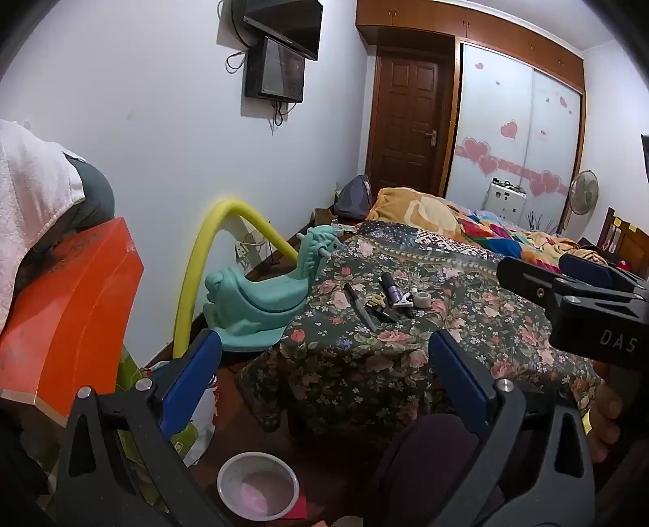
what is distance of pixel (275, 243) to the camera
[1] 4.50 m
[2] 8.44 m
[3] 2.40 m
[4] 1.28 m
[4] 1.28 m
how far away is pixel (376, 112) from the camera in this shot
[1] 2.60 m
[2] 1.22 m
[1] 2.60 m
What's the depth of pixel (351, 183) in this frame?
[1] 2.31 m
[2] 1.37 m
[1] 2.31 m
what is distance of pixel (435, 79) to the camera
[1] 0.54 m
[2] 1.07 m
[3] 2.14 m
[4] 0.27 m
[3] 2.14 m
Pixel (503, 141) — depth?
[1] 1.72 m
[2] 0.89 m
[1] 1.72 m
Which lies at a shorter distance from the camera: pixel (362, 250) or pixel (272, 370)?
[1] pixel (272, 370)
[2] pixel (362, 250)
[1] pixel (272, 370)
